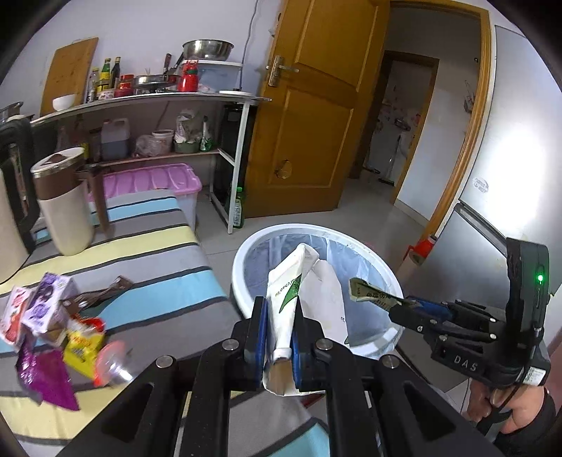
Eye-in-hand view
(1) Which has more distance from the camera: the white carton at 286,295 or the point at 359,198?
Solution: point at 359,198
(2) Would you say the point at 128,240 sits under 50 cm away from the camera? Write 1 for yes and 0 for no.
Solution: 1
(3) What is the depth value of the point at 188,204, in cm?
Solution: 86.6
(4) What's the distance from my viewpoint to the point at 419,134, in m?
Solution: 1.761
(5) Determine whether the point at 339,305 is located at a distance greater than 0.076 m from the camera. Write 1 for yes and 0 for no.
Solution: 1
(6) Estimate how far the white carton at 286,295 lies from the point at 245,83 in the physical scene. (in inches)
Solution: 55.9
